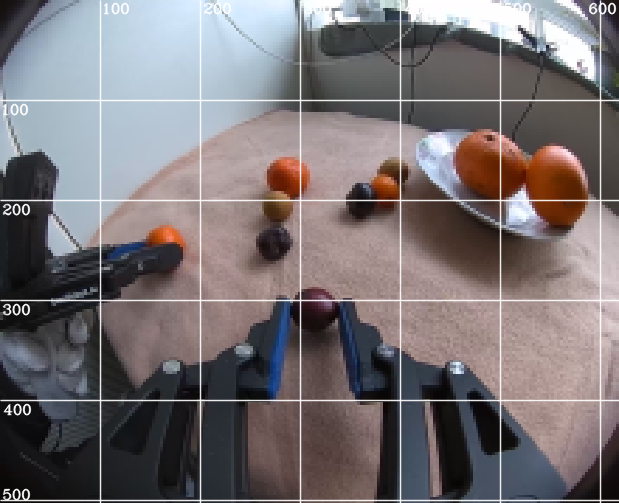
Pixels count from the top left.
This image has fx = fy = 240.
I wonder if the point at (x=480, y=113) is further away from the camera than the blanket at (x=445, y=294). Yes.
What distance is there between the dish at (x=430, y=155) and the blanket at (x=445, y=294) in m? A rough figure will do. 0.15 metres.
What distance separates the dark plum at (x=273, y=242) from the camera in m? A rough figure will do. 0.16 metres.
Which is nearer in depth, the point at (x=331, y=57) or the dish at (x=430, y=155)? The dish at (x=430, y=155).
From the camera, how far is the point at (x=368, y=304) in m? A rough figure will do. 0.13 metres.
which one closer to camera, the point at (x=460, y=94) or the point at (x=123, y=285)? The point at (x=123, y=285).
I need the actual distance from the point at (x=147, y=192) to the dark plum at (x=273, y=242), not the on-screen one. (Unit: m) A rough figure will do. 0.28 metres.
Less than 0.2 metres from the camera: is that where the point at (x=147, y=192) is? No.
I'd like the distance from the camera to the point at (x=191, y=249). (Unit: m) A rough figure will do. 0.19 metres.
